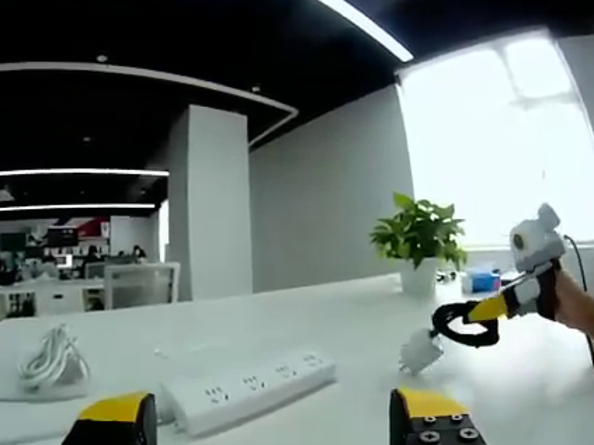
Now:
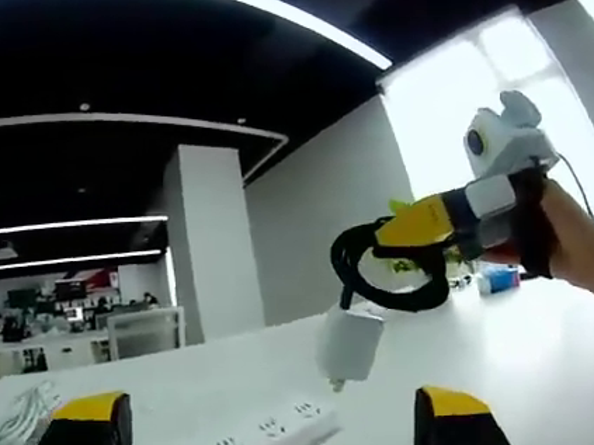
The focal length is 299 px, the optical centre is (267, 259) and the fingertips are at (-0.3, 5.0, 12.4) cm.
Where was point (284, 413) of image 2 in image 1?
[294, 360]
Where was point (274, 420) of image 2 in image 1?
[286, 365]
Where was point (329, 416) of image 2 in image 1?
[329, 368]
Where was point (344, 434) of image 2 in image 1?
[338, 385]
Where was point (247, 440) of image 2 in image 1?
[267, 378]
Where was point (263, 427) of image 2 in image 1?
[278, 370]
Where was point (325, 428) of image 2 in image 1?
[323, 378]
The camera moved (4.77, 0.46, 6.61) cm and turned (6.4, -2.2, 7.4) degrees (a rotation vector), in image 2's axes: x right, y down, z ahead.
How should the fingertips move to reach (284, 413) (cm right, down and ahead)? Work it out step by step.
Same point in image 1: (294, 360)
Lens distortion: large, but it has little effect on this depth
Corrected for the turn = (294, 360) rotated by (-6.4, 2.2, -7.4) degrees = (323, 394)
Shift in x = 323 − 284 = 39 px
Pixels from centre = 323 − 267 = 56 px
Depth = (focal length × move right − pixels from centre × move ahead) / shift = (299 × 4.77 − 56 × 6.61) / 39 = (1426.23 − 370.16) / 39 = 1056.07 / 39 = 27.1 cm
Right of the camera ≈ 1.7 cm
Down from the camera ≈ 15.5 cm
Offset = (right, down, depth) − fingertips = (1.7, 15.5, 27.1) − (-0.3, 5.0, 12.4) = (2.0, 10.5, 14.7) cm
Between the fingers? no
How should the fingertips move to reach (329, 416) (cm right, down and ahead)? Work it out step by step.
Same point in image 1: (329, 368)
Lens distortion: large, but it has little effect on this depth
Corrected for the turn = (329, 368) rotated by (-6.4, 2.2, -7.4) degrees = (361, 398)
Shift in x = 361 − 329 = 32 px
Pixels from centre = 361 − 267 = 94 px
Depth = (focal length × move right − pixels from centre × move ahead) / shift = (299 × 4.77 − 94 × 6.61) / 32 = (1426.23 − 621.34) / 32 = 804.89 / 32 = 25.2 cm
Right of the camera ≈ 5.9 cm
Down from the camera ≈ 14.9 cm
Offset = (right, down, depth) − fingertips = (5.9, 14.9, 25.2) − (-0.3, 5.0, 12.4) = (6.2, 9.9, 12.8) cm
Between the fingers? no
